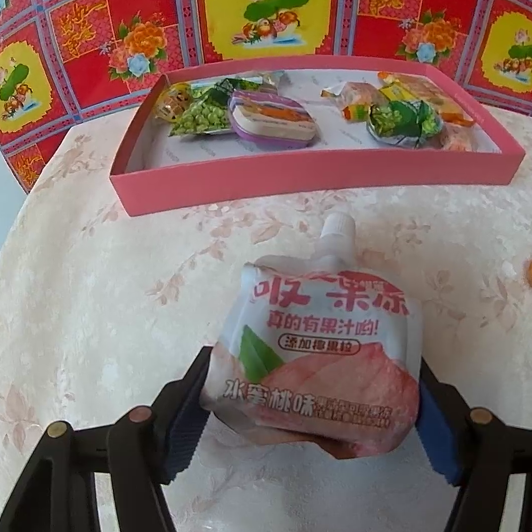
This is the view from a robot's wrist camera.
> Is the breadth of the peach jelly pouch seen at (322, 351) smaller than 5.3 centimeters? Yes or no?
no
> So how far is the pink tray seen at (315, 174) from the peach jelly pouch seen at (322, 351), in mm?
109 millimeters
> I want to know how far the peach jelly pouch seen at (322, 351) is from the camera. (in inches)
3.7 inches
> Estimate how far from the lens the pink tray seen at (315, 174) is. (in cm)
16.9 centimeters
